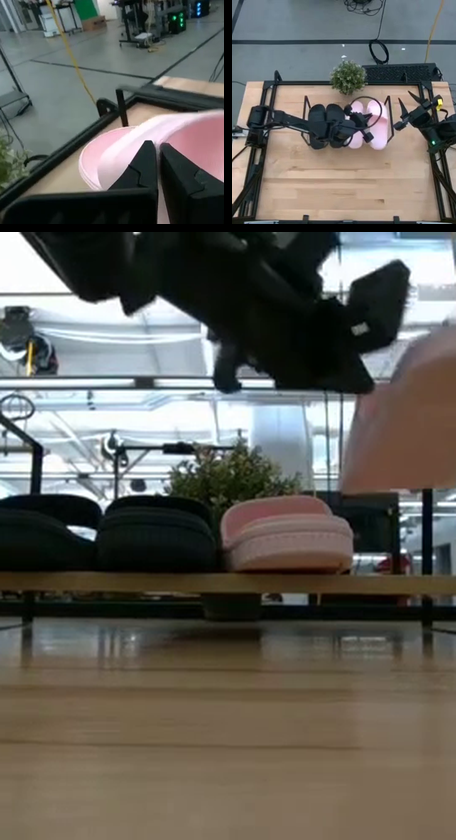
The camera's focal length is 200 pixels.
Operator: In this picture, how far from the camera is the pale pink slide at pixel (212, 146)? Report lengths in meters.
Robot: 0.15
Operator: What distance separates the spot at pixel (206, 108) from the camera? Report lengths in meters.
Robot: 0.45
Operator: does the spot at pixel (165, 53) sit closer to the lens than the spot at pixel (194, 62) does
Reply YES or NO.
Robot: NO
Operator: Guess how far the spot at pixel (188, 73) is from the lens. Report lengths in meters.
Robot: 2.64
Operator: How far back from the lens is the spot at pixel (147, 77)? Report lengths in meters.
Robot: 2.72
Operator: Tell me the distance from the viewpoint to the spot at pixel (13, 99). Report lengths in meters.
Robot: 2.66
